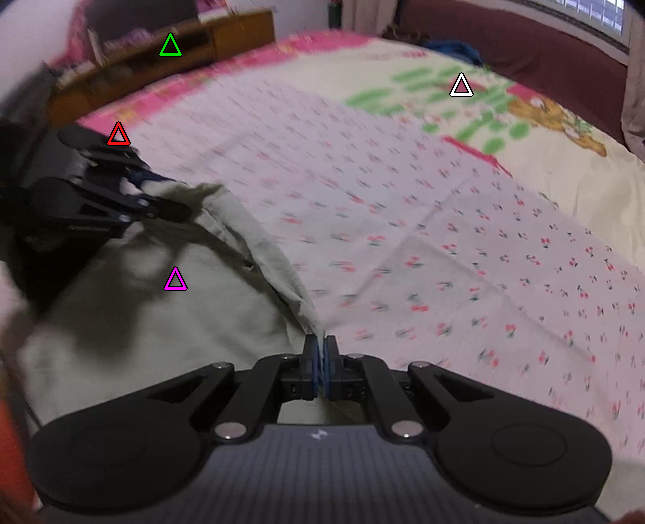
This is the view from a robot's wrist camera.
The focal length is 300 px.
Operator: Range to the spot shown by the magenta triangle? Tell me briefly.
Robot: Roughly 25.4 cm.
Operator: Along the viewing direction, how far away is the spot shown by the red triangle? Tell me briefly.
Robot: 53.0 cm or so.
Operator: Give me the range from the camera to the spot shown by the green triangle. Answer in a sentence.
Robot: The depth is 99.2 cm.
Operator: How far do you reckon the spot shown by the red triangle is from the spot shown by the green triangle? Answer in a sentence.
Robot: It comes to 91.1 cm.
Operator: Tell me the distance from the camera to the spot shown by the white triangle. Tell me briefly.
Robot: Depth: 57.4 cm.
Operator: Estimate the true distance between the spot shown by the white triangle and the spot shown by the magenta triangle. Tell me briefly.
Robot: Roughly 74.4 cm.
